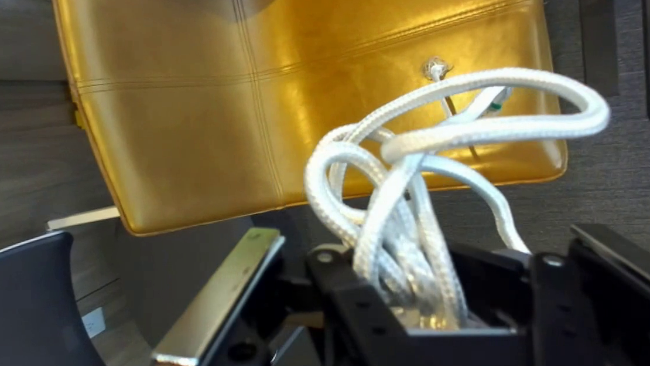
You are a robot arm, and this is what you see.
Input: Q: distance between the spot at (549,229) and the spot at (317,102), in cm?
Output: 92.0
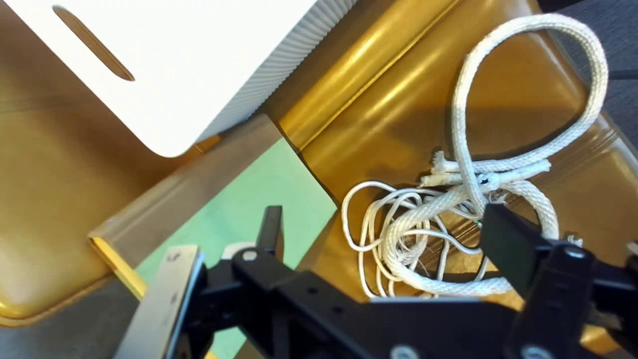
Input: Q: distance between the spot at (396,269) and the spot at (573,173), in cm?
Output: 23.2
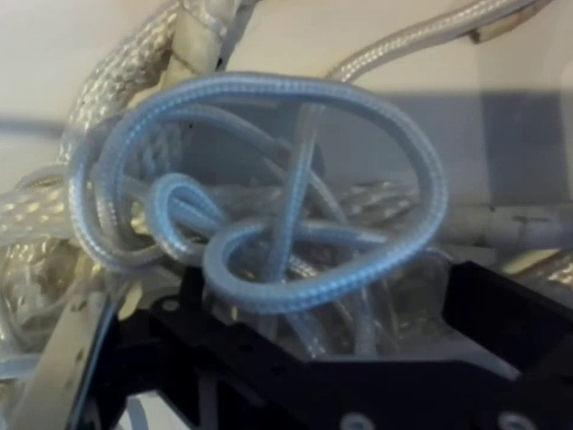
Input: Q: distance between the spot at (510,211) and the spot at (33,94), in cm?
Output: 18.0
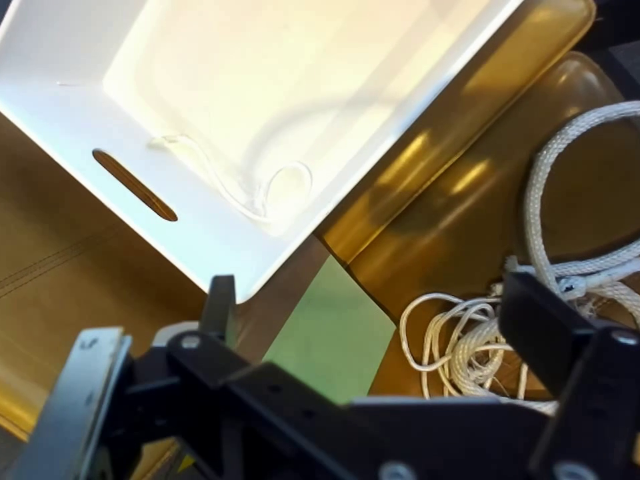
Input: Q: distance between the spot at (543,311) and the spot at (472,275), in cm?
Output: 40.5
